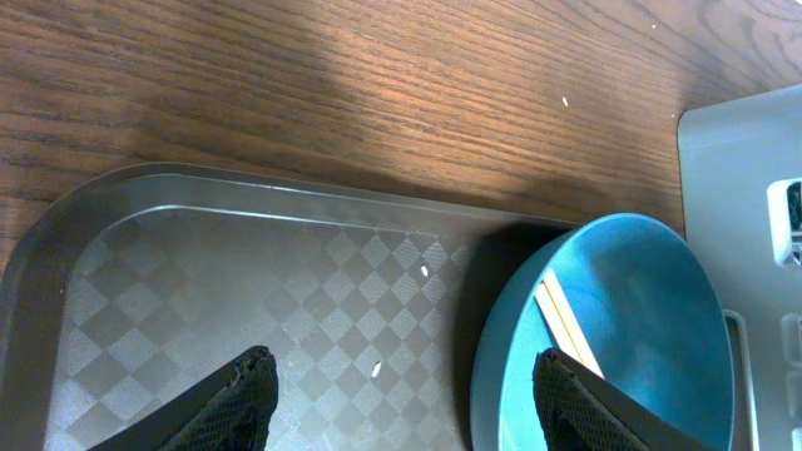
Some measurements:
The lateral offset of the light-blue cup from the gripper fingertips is 5.6 in right.
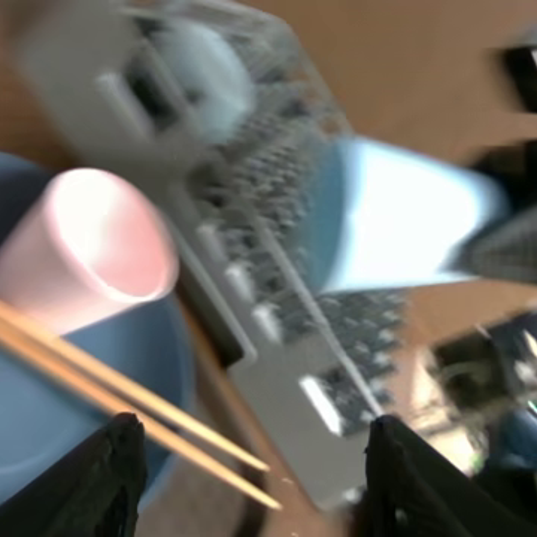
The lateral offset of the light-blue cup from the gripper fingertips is 2.5 in right.
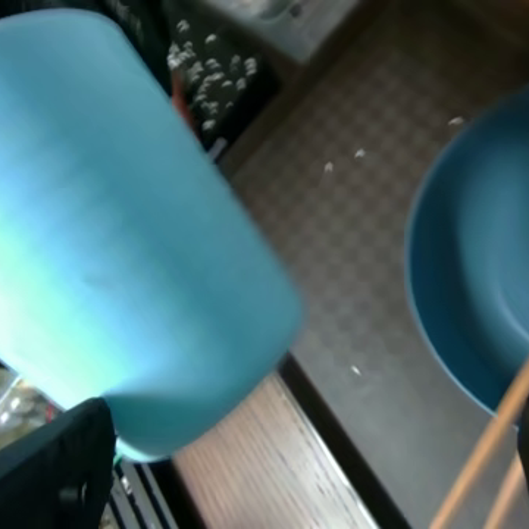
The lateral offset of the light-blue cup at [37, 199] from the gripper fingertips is 1.8 in left.
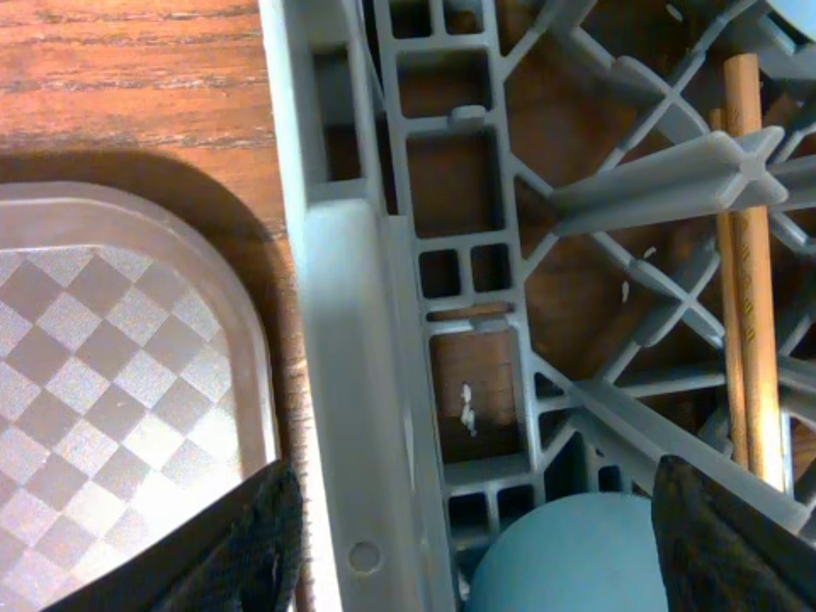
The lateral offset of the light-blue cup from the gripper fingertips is 1.0 in right.
